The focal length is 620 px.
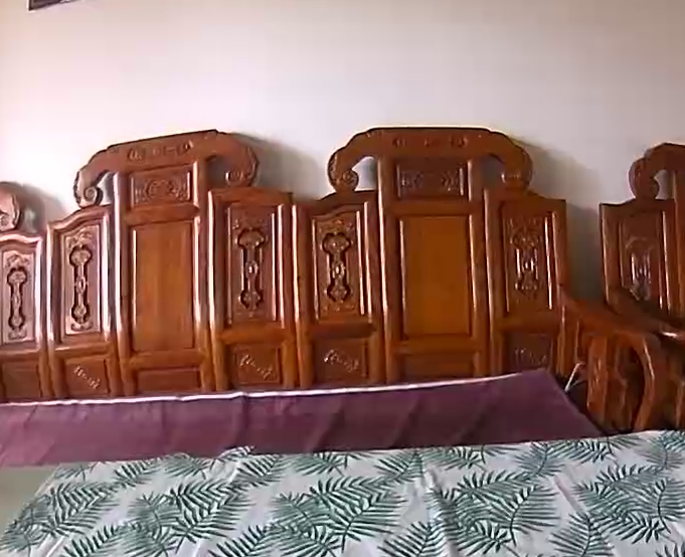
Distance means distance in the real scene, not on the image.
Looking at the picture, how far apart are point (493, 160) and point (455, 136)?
0.383 feet

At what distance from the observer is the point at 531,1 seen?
60.35 inches

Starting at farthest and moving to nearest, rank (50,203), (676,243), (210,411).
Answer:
(50,203) → (676,243) → (210,411)

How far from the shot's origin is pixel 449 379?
1544 mm

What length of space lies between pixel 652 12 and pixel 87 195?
1.64 m

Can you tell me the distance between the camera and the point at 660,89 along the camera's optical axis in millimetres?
1546

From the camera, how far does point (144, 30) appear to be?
158.5 cm

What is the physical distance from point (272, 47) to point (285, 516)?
4.122ft

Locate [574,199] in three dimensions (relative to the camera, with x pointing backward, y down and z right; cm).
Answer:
(-160.5, -23.7, 61.9)

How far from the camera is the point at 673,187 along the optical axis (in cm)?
154.0

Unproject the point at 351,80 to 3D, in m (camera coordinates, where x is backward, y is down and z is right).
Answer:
(-1.591, -0.530, 0.014)

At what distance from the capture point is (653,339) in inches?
39.94

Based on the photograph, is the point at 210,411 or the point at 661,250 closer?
the point at 210,411

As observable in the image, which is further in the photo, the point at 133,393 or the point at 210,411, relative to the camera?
the point at 133,393

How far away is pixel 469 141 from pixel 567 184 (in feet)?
0.98

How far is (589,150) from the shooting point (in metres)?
1.58

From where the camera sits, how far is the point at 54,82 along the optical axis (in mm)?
1611

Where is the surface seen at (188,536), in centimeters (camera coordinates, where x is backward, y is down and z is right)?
(-71.1, 31.2, -20.0)

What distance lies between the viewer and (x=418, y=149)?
1566 mm

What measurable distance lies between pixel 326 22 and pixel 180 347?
0.94m

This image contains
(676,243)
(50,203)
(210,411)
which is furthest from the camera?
(50,203)

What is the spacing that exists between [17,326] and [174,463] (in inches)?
38.91
